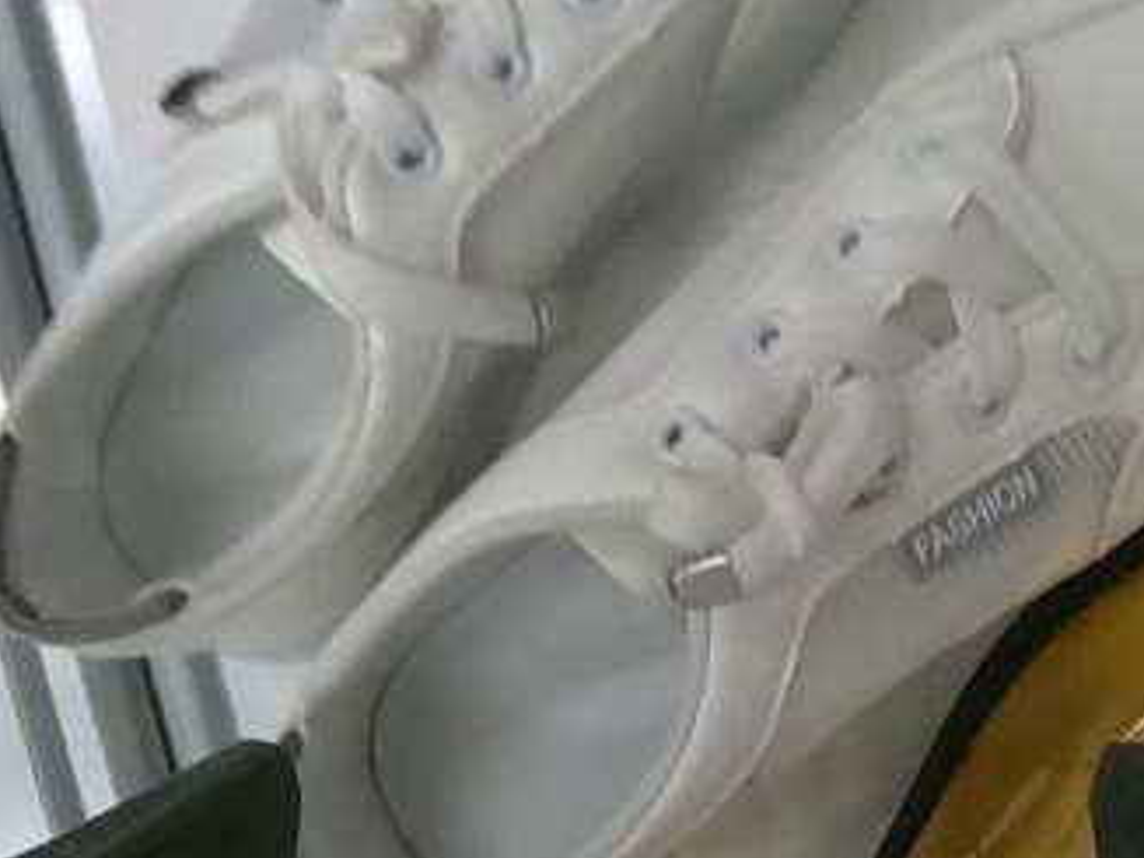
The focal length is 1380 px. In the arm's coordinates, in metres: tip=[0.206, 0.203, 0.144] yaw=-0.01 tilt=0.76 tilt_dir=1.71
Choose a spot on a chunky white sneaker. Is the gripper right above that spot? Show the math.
Chunky white sneaker: at (1061, 260)
Where the gripper would land: (752, 664)
Offset right in the image: about 0.046 m
Offset up in the image: about 0.063 m
Image right, in the arm's axes = (cos(yaw), sin(yaw)) = (cos(-0.01), sin(-0.01)) = (1.000, -0.010)
Image up, in the arm's axes = (-sin(yaw), cos(yaw)) = (0.010, 1.000)
Move = offset right * image right + offset up * image up = 0.046 * (1.000, -0.010) + 0.063 * (0.010, 1.000) = (0.047, 0.063) m
Goal = tip + move = (0.206, 0.203) + (0.047, 0.063) = (0.253, 0.266) m
Length of the move = sqrt(0.047^2 + 0.063^2) = 0.079 m
Lined up (within 0.02 m)? 0.079 >= 0.02, so no
